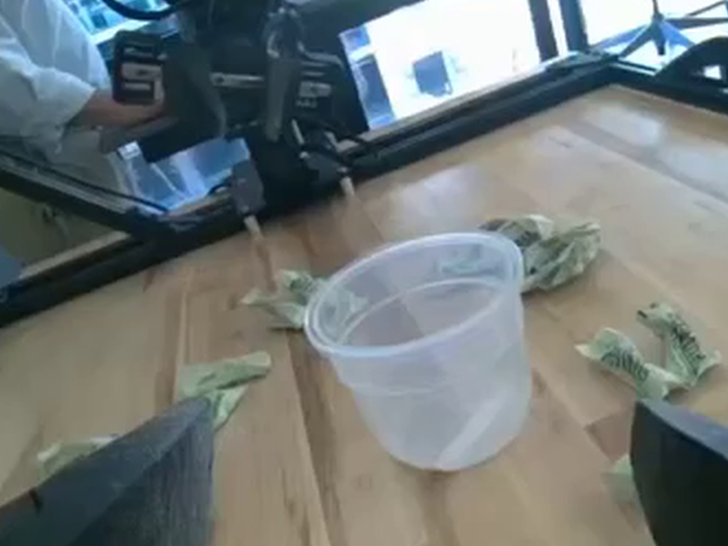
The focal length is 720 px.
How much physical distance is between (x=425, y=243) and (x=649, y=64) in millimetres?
477

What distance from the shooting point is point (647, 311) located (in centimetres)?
37.9

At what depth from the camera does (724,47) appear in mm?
654

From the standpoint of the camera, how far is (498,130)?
2.505ft

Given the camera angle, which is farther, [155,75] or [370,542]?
[155,75]

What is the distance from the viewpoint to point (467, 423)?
32.7 cm

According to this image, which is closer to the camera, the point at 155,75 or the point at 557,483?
the point at 557,483

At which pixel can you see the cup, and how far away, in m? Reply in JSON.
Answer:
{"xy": [425, 346], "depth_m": 0.291}

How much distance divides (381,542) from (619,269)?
0.775ft

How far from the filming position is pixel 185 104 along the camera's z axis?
22.03 inches

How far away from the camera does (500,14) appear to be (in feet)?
10.351

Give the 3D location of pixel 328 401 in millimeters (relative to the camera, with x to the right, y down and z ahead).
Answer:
(-21, 78, 428)

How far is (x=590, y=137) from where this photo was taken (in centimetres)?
65.5

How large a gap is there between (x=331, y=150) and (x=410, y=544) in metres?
0.506

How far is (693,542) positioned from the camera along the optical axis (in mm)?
88

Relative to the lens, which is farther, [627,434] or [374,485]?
[374,485]

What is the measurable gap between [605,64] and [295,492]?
612 millimetres

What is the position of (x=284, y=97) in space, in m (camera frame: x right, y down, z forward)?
(-0.064, -0.142, 0.588)
